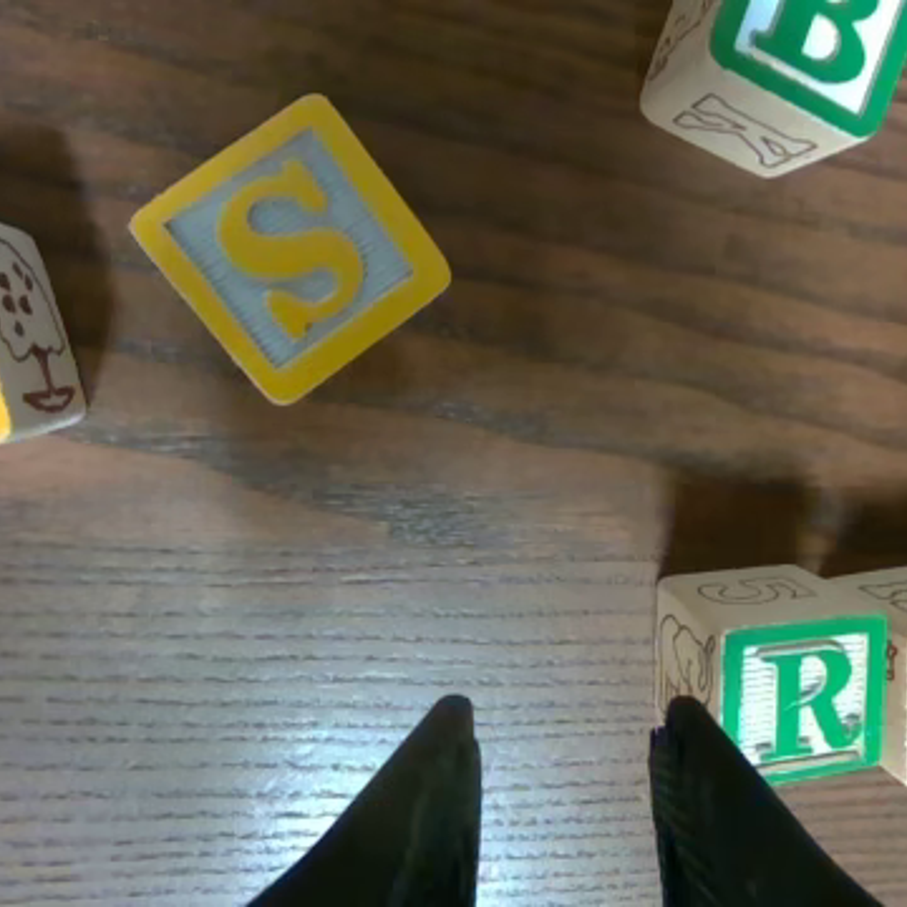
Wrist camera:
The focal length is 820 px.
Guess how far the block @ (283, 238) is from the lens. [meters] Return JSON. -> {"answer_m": 0.10}
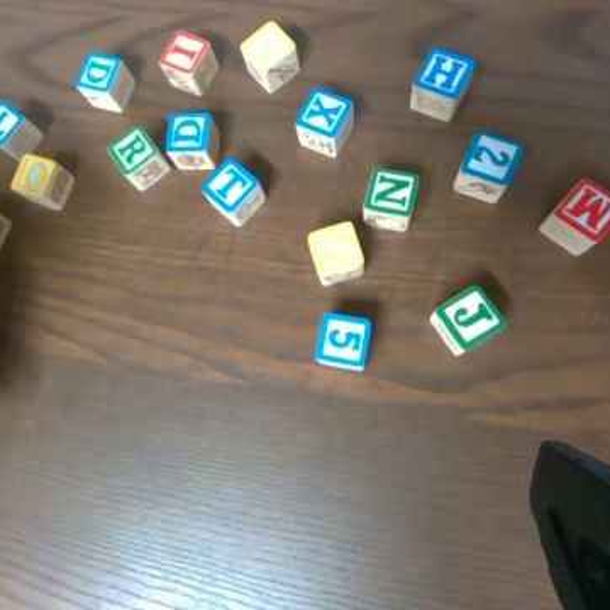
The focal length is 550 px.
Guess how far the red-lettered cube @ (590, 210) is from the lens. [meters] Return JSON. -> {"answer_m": 0.32}
